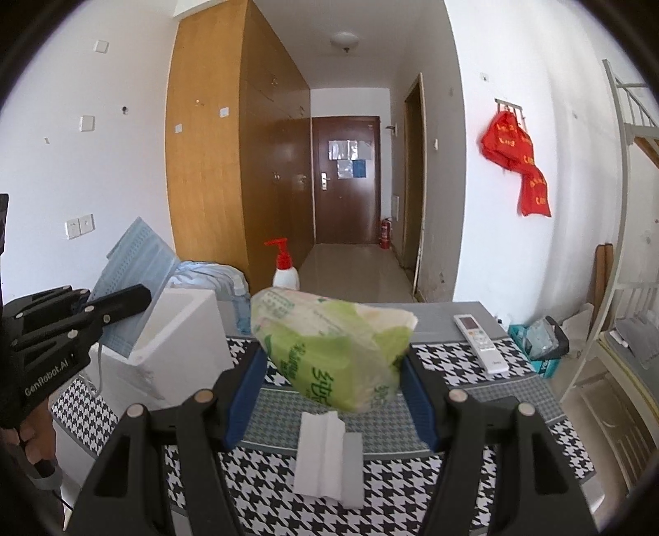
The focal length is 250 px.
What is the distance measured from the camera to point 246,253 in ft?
4.927

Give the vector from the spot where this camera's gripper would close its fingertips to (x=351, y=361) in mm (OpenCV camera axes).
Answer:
(7, -7, -41)

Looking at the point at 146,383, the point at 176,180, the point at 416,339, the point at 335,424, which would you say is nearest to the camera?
the point at 146,383

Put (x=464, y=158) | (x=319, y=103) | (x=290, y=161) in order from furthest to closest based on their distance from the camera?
(x=319, y=103) > (x=290, y=161) > (x=464, y=158)

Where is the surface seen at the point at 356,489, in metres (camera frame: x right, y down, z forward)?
(0.029, 0.224, 0.202)

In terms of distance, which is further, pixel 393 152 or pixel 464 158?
pixel 393 152

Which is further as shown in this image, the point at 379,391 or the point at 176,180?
the point at 176,180

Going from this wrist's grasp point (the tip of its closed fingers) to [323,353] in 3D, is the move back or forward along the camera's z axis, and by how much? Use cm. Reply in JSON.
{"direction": "back", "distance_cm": 3.5}

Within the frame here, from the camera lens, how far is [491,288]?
1319mm

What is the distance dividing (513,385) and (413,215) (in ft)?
8.312

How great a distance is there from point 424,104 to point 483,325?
75.01 inches

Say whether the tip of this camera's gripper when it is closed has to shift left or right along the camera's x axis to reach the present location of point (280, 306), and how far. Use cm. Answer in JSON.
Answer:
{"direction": "left", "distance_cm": 2.4}

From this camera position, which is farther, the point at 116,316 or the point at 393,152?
the point at 393,152

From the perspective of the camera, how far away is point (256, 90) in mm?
1329

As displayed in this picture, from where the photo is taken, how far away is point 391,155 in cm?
330.6

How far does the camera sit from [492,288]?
1.318m

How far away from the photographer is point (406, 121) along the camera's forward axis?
2.213 meters

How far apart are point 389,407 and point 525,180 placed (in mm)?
1415

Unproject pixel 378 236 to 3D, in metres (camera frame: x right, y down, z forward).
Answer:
(0.761, -0.697, 3.877)

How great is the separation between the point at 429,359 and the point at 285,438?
0.277 meters

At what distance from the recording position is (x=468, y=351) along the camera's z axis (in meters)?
0.418

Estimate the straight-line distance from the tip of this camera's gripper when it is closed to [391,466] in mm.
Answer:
221

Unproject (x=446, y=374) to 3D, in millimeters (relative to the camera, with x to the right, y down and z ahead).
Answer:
(193, 157, 368)

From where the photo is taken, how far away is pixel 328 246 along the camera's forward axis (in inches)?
152.12

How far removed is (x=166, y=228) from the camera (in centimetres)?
141.4

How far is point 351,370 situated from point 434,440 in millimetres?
39

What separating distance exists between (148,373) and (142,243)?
131mm
